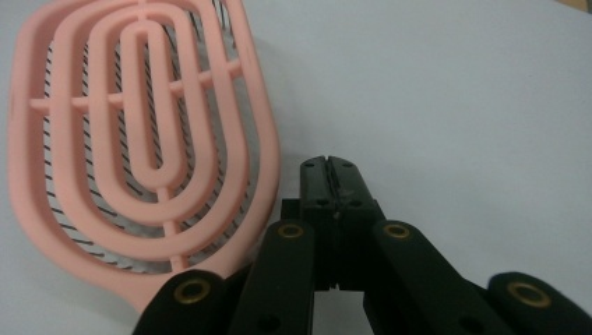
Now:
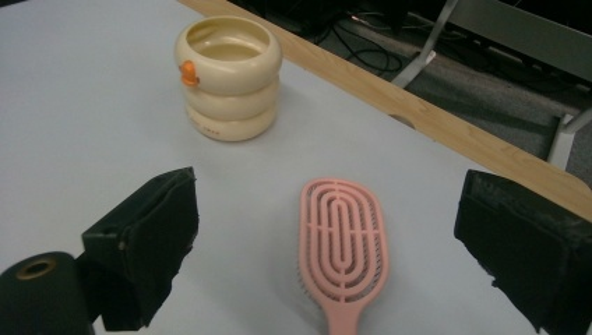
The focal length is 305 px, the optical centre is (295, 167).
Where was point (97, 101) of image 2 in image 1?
out of view
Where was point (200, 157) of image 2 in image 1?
out of view
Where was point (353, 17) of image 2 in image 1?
out of view
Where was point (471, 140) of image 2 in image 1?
out of view
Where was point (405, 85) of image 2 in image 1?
out of view
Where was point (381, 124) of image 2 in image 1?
out of view
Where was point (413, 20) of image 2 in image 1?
out of view
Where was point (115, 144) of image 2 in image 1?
out of view
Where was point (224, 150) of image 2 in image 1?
out of view
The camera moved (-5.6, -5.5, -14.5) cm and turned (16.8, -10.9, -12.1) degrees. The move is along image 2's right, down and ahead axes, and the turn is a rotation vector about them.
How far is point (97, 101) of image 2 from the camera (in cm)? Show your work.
In image 1: out of view, so can't triangulate
Estimated depth ≈ 34.8 cm
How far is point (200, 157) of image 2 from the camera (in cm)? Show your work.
In image 1: out of view, so can't triangulate
Estimated depth ≈ 32.0 cm
